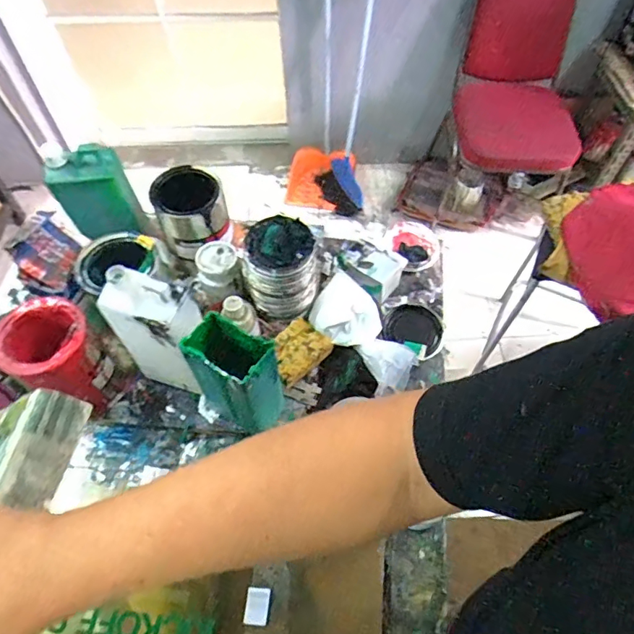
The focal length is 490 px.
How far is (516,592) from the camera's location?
581mm

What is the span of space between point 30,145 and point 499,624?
2.223 m

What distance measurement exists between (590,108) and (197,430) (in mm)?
1800

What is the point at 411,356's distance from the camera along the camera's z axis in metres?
0.701

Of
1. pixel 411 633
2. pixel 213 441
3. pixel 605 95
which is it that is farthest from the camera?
pixel 605 95

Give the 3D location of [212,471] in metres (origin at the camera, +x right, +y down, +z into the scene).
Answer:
(-0.063, 0.094, 0.300)

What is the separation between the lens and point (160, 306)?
1.913ft

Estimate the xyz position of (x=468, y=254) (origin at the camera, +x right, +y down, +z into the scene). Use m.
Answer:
(0.633, -0.258, 2.031)

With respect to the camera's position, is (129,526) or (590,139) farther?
(590,139)

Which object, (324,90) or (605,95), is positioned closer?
(605,95)

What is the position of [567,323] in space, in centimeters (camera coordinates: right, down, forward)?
(92.0, 2.4, 175.6)

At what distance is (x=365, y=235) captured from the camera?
6.555ft

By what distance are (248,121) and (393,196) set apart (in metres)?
0.749

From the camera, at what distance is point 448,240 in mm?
2006

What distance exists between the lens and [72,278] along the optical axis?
0.700 m

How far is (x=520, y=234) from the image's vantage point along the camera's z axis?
6.647 feet

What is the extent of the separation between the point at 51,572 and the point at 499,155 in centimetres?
200.3

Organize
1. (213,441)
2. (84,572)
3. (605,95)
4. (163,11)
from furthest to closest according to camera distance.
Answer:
1. (163,11)
2. (605,95)
3. (213,441)
4. (84,572)

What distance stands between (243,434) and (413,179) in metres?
1.619

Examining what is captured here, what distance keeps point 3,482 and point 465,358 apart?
165.7 centimetres

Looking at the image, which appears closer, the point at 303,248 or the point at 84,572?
the point at 84,572

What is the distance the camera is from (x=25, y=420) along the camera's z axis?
328 millimetres

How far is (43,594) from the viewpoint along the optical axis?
0.256 meters
